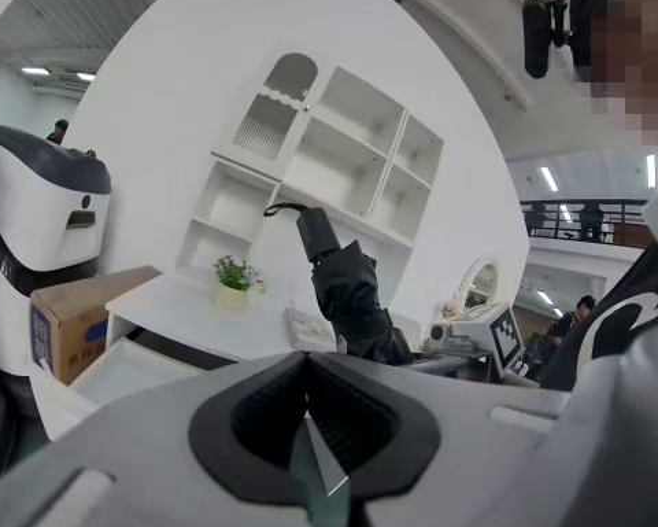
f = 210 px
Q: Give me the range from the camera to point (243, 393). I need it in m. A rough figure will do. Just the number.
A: 0.06
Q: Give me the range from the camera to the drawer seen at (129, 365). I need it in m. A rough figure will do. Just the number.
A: 0.41
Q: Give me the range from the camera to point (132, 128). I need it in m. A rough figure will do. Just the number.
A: 0.70
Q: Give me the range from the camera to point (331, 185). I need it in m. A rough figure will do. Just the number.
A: 1.09
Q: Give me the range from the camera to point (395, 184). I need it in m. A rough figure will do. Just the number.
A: 1.14
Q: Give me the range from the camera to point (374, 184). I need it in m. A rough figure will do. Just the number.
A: 0.94
